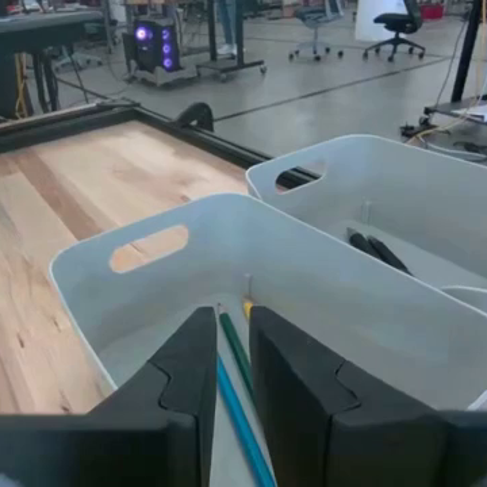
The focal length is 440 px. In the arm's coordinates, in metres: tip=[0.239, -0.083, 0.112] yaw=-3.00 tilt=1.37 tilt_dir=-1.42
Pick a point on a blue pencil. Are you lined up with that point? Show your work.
Blue pencil: at (252, 452)
Where the gripper would land, going straight down: below the image
Gap right in the image ~ 0.015 m
Gap up in the image ~ 0.049 m
Image right, in the arm's axes = (cos(yaw), sin(yaw)) = (cos(-3.00), sin(-3.00)) = (-0.990, -0.141)
Image up, in the arm's axes = (-sin(yaw), cos(yaw)) = (0.141, -0.990)
Move = gap right * image right + gap up * image up = 0.015 * (-0.990, -0.141) + 0.049 * (0.141, -0.990) = (-0.008, -0.051) m
Goal = tip + move = (0.239, -0.083) + (-0.008, -0.051) = (0.231, -0.134) m
Length of the move = sqrt((-0.008)**2 + (-0.051)**2) = 0.052 m
Lined up (within 0.02 m)? 0.052 >= 0.02, so no
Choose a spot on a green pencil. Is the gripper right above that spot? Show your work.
Green pencil: at (234, 342)
Where the gripper would land, going straight down: below the image
Gap right in the image ~ 0.013 m
Gap up in the image ~ 0.128 m
Image right, in the arm's axes = (cos(yaw), sin(yaw)) = (cos(-3.00), sin(-3.00)) = (-0.990, -0.141)
Image up, in the arm's axes = (-sin(yaw), cos(yaw)) = (0.141, -0.990)
Move = gap right * image right + gap up * image up = 0.013 * (-0.990, -0.141) + 0.128 * (0.141, -0.990) = (0.005, -0.129) m
Goal = tip + move = (0.239, -0.083) + (0.005, -0.129) = (0.244, -0.212) m
Length of the move = sqrt(0.005**2 + (-0.129)**2) = 0.129 m
Lined up (within 0.02 m)? 0.129 >= 0.02, so no
